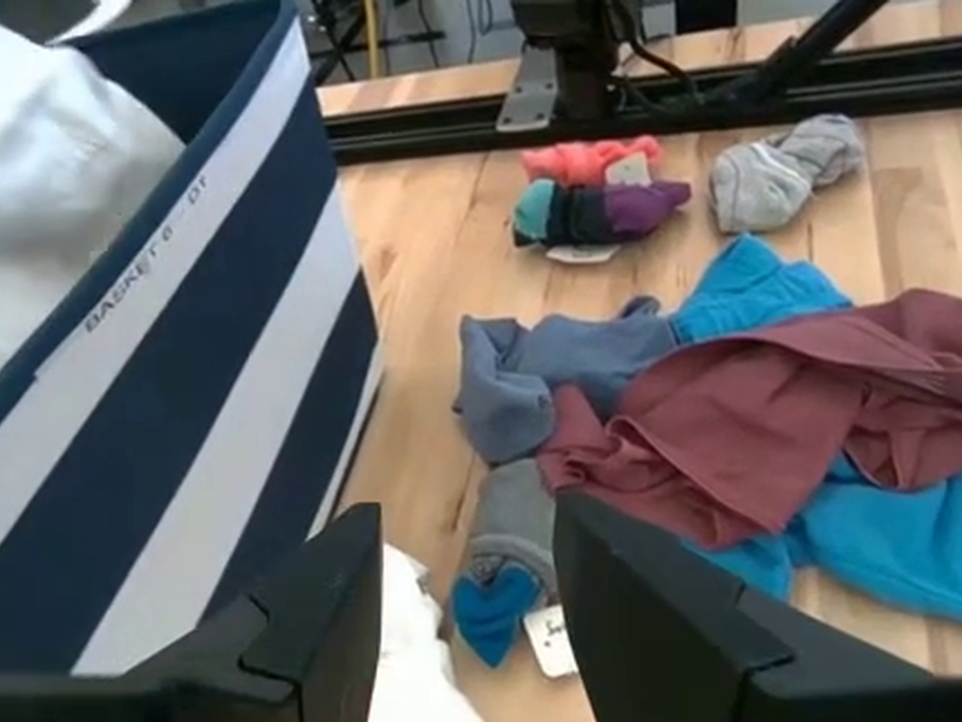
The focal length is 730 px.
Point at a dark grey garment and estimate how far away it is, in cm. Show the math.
Pixel: (521, 359)
Edge pixels: (459, 393), (639, 371)
Apparent span = sqrt((639 - 459)^2 + (393 - 371)^2) = 181 px
Physical span: about 10.9 cm
Depth = focal length * physical span / apparent span = 730 * 10.9 / 181 = 44.0 cm
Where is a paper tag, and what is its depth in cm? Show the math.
Pixel: (546, 631)
Edge pixels: (541, 611), (558, 676)
Apparent span = sqrt((558 - 541)^2 + (676 - 611)^2) = 67 px
Physical span: about 3.4 cm
Depth = focal length * physical span / apparent span = 730 * 3.4 / 67 = 37.0 cm
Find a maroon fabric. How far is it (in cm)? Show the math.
Pixel: (891, 382)
Edge pixels: (773, 328), (816, 486)
Apparent span = sqrt((816 - 773)^2 + (486 - 328)^2) = 164 px
Physical span: about 8.5 cm
Depth = focal length * physical span / apparent span = 730 * 8.5 / 164 = 37.8 cm
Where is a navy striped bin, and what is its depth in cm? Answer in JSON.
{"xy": [133, 474], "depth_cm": 28.9}
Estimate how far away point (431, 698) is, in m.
0.36
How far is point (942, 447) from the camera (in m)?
0.37
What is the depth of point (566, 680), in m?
0.38
